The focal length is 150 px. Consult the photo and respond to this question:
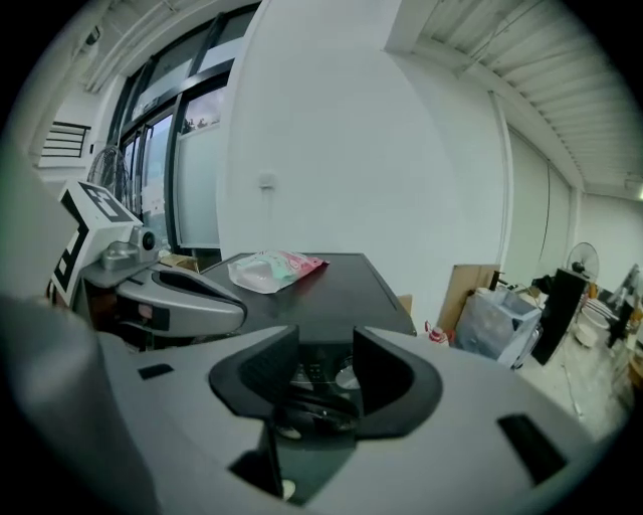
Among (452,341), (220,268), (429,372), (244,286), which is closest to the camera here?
(429,372)

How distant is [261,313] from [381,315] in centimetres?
22.2

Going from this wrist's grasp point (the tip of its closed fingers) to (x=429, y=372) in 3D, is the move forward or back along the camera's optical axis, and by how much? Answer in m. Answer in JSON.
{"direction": "back", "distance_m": 0.060}

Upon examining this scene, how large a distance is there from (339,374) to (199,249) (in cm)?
180.1

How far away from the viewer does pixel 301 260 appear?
0.433 metres

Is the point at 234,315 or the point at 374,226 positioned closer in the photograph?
the point at 234,315

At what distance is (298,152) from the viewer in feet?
2.648

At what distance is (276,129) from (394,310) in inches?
44.05

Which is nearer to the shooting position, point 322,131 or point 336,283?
point 336,283

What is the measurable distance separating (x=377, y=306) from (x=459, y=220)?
1.100 meters

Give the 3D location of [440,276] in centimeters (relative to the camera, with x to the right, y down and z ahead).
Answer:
(87.1, 16.3, 97.9)

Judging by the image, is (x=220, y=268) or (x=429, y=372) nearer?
(x=429, y=372)

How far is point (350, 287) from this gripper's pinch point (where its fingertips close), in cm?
27.6

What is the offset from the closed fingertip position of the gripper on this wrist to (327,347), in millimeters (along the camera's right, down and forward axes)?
(9, 82, 94)

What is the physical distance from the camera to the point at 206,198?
3.842ft

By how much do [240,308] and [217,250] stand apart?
5.171ft

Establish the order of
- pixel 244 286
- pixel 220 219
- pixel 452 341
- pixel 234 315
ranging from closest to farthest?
pixel 234 315
pixel 244 286
pixel 452 341
pixel 220 219

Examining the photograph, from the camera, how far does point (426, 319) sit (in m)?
1.079

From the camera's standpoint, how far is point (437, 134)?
722 millimetres

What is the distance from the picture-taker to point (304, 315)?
26.3 cm

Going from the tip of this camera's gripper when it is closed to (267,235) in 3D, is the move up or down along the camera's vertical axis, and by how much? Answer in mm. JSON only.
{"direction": "up", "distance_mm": 175}

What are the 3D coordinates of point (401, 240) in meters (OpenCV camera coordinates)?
(0.494, -0.089, 0.923)

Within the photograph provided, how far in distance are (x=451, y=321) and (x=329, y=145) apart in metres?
1.702

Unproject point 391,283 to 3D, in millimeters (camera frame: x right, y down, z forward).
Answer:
(461, 200, 999)

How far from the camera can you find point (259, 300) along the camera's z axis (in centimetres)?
30.4

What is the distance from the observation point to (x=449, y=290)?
1.002 metres

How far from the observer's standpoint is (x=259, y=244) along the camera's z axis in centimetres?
95.8
